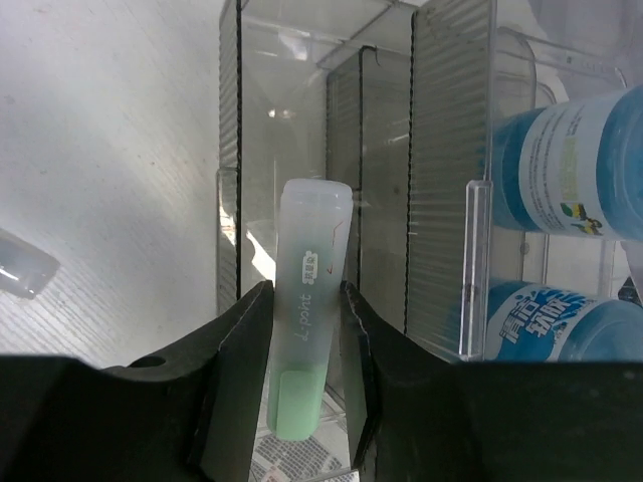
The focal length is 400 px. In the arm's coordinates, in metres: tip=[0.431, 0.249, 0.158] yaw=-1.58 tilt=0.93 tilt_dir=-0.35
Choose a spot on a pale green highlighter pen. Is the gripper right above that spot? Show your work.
Pale green highlighter pen: at (309, 330)
Where the gripper would land: (305, 290)
Error right in the picture ≈ 0.003 m
Error up in the picture ≈ -0.017 m
Picture right, in the arm's axes = (cos(yaw), sin(yaw)) = (cos(-1.58), sin(-1.58)) = (-0.009, -1.000)
Picture up, in the arm's axes = (-sin(yaw), cos(yaw)) = (1.000, -0.009)
Move = error right × picture right + error up × picture up = 0.003 × (-0.009, -1.000) + (-0.017) × (1.000, -0.009) = (-0.017, -0.003) m
New position = tip + move = (0.431, 0.249) + (-0.017, -0.003) = (0.414, 0.246) m
Length of the move = √((-0.017)² + (-0.003)²) = 0.017 m
Lined up (within 0.02 m)? 0.017 < 0.02, so yes
